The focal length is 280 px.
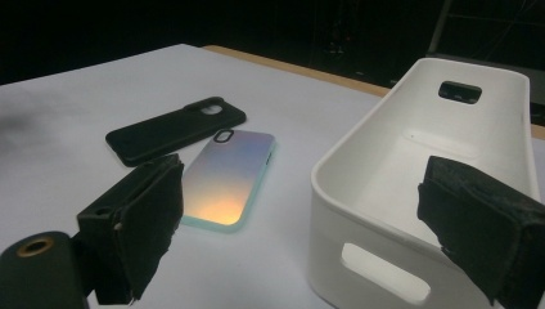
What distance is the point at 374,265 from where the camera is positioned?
0.204 m

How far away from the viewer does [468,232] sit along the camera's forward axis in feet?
0.230

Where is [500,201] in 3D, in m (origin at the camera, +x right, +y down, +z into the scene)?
(0.052, 0.011, 0.063)

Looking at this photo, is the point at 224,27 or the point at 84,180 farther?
the point at 224,27

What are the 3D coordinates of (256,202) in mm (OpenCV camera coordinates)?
(-14, 45, 258)

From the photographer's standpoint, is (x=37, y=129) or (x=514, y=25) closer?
(x=37, y=129)

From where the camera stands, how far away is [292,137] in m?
0.349

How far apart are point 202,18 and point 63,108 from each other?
1289 mm

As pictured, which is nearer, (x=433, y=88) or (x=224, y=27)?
(x=433, y=88)

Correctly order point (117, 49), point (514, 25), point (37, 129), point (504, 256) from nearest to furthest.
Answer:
point (504, 256), point (37, 129), point (117, 49), point (514, 25)

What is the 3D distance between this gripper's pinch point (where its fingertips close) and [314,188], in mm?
27

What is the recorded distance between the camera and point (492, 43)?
1438 mm

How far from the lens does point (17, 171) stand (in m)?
0.290

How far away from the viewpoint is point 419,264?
0.114 m

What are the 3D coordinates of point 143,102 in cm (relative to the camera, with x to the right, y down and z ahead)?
(-19.7, -7.9, 42.8)

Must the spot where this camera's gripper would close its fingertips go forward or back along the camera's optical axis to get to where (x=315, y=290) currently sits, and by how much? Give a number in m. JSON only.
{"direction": "forward", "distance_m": 0.070}

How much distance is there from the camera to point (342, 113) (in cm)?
40.3

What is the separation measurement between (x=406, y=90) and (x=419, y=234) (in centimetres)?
14.2

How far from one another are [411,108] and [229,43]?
151.0 centimetres

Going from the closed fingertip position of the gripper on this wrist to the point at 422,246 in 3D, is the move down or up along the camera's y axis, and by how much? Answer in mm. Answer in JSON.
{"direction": "down", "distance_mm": 30}

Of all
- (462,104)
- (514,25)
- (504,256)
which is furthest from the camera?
(514,25)

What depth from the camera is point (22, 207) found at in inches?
9.81

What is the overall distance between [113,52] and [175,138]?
1.036m

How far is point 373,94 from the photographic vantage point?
18.25 inches

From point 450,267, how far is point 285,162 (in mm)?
216

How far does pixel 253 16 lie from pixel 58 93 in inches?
50.84

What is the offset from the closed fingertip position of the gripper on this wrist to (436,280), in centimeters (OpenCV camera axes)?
(5.9, 4.6, 0.2)
